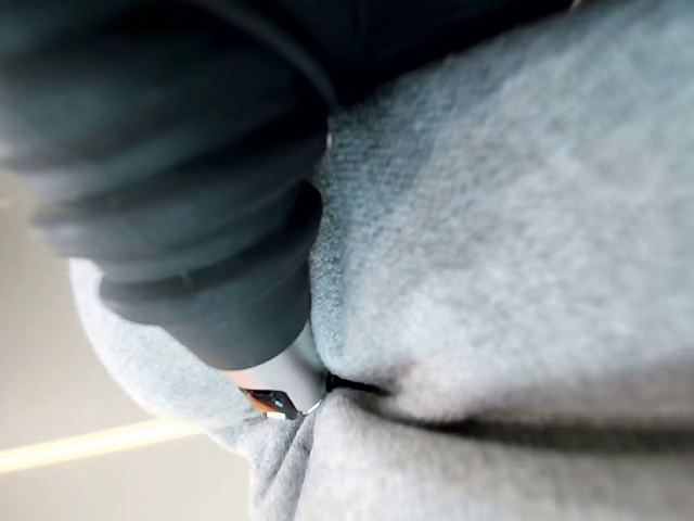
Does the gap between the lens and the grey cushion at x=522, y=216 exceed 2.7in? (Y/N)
N.
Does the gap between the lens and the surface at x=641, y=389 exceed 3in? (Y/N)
N.
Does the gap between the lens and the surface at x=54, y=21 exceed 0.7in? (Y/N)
Y.
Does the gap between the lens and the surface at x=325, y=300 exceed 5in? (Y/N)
N.
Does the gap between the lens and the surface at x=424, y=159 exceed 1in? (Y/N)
Y.
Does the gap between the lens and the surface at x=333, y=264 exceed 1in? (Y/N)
Y.
